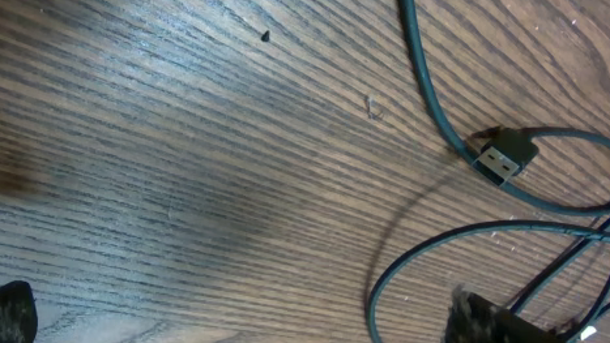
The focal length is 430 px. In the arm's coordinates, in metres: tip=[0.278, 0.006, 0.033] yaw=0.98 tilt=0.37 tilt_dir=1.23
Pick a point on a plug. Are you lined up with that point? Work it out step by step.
Plug: pixel (511, 150)
Going straight down, the gripper lands at: (194, 215)
Offset right in the picture ≈ 0.119 m
Offset up in the picture ≈ 0.013 m
Picture right, in the arm's axes = (cos(yaw), sin(yaw)) = (cos(0.98), sin(0.98)) = (0.557, 0.830)
Picture up, in the arm's axes = (-sin(yaw), cos(yaw)) = (-0.830, 0.557)
Move = offset right · picture right + offset up · picture up = 0.119 · (0.557, 0.830) + 0.013 · (-0.830, 0.557) = (0.055, 0.106) m
Goal = tip + move = (0.278, 0.006) + (0.055, 0.106) = (0.333, 0.112) m
Length of the move = √(0.055² + 0.106²) = 0.119 m
Lined up (within 0.02 m)? 0.119 ≥ 0.02, so no
